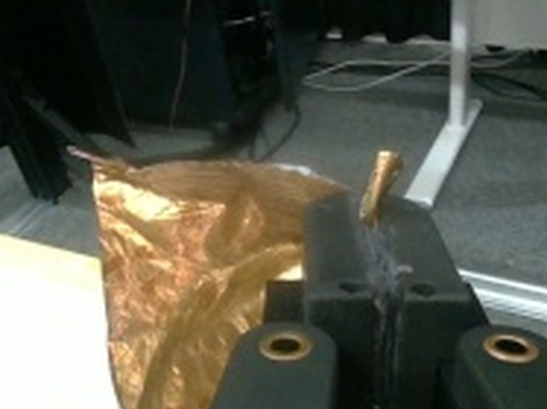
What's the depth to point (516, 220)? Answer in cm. About 139.8 cm from the camera.
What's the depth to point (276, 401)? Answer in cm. About 6.3 cm from the camera.
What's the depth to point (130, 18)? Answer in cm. About 149.5 cm from the camera.
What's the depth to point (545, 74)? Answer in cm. About 188.0 cm from the camera.
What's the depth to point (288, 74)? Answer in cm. About 164.7 cm from the camera.
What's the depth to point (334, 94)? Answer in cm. About 197.2 cm from the camera.
